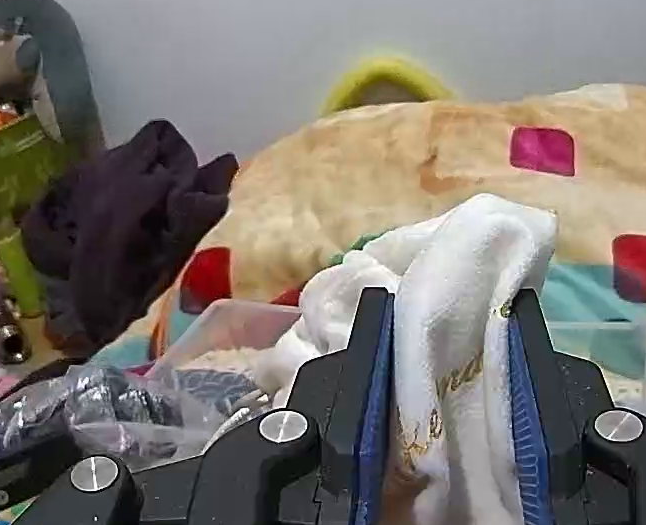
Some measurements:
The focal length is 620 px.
1. Depth to point (109, 163), please.
roughly 92.8 centimetres
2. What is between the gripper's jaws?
A white fabric item with gold markings is between the gripper's jaws.
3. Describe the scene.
A black gripper with blue pads holds up white fabric in a cluttered room. Behind it are a clear plastic bin and a patterned tan cover with colored squares. A dark cloth and a clear plastic bag are on the left, and the wall behind is pale grey.
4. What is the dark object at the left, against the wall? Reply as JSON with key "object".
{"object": "dark purple cloth"}
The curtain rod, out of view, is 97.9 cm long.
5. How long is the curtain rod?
97.9 cm
6. Which has the lower depth value, point (330, 330) or point (146, 11)?
point (330, 330)
7. Find which of point (598, 457) and the point seen at (470, 278) lies farther from the camera.
the point seen at (470, 278)
